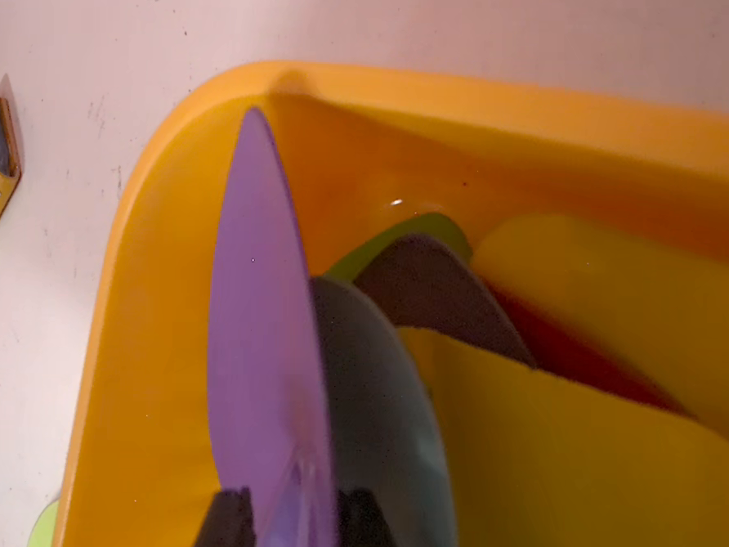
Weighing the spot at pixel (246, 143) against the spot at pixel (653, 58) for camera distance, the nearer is the spot at pixel (246, 143).
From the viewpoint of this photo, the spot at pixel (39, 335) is 313 mm away.
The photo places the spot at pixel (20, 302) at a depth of 331 mm.
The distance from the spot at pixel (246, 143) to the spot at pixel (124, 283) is 64 mm.
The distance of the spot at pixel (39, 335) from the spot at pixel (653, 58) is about 328 mm.
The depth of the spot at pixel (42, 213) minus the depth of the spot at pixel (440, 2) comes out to 167 mm.
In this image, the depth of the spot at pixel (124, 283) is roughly 135 mm.
